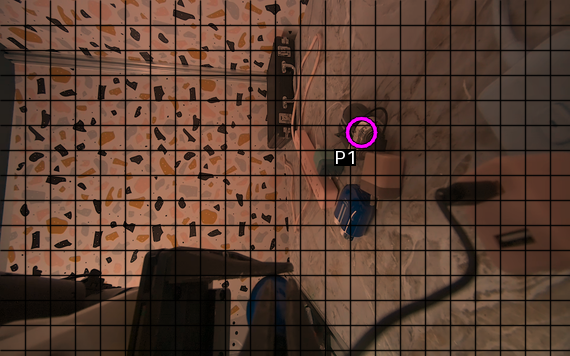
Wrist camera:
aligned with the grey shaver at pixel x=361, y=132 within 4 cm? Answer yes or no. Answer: No.
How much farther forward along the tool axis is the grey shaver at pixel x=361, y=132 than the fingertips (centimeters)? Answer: 17.7 cm.
